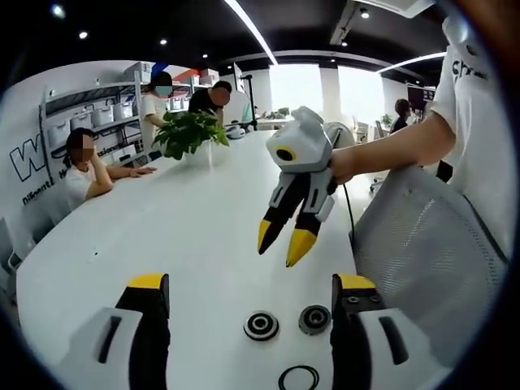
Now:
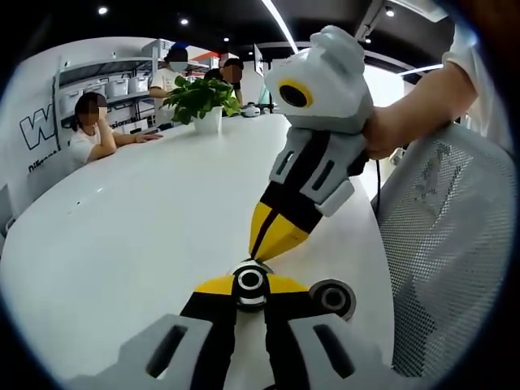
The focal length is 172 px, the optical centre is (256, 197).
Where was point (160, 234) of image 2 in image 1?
[191, 284]
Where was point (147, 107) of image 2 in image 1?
[133, 132]
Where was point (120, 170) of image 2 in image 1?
[126, 214]
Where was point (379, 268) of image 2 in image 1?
hidden
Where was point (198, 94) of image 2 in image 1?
[187, 131]
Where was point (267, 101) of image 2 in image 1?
[251, 118]
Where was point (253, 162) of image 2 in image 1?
[248, 205]
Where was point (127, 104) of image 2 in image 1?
[113, 130]
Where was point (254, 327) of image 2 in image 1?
[272, 338]
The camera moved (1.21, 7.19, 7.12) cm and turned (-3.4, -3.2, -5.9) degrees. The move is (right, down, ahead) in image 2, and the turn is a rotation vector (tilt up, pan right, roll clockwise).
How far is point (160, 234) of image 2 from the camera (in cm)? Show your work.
Match in image 1: (191, 284)
Lens distortion: too large to triangulate
Depth by eye ≈ 18.8 cm
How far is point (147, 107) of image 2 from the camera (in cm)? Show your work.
Match in image 1: (133, 132)
Lens distortion: too large to triangulate
Depth by eye ≈ 216.1 cm
